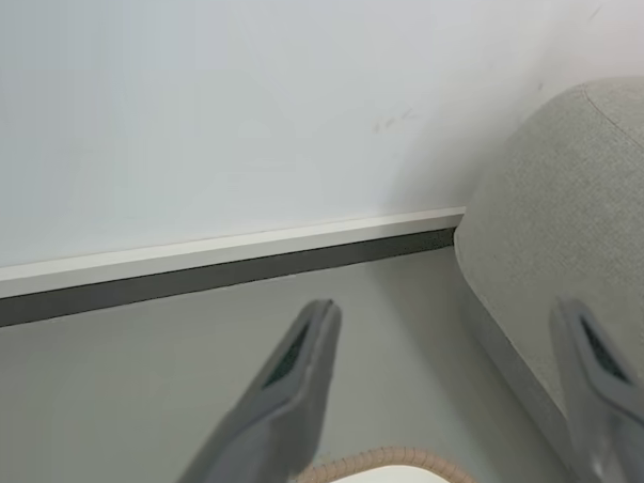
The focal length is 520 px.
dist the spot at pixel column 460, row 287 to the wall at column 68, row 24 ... 416 millimetres
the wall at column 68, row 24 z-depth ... 391 millimetres
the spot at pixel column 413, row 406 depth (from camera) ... 546 millimetres
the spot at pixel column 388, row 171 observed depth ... 604 millimetres
